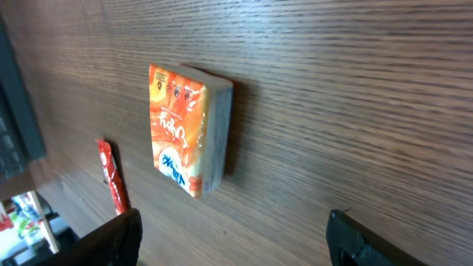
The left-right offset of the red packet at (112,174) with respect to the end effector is 14.4 cm to the left.
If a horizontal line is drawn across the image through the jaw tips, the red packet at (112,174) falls above it.
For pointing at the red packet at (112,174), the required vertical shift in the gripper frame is down.
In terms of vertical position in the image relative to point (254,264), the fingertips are further up.
